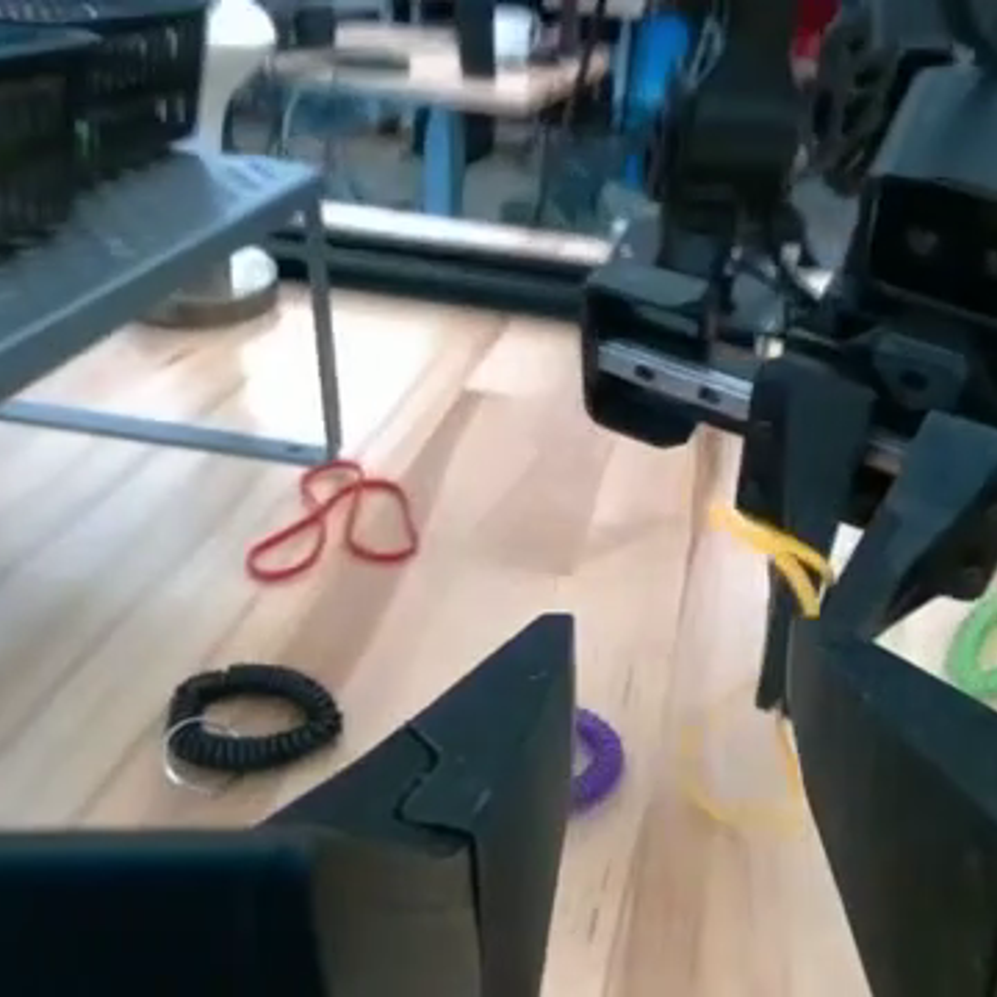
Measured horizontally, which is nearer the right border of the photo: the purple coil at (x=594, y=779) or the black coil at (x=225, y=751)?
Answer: the purple coil
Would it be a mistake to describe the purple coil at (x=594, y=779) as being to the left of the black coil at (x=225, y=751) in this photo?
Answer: yes
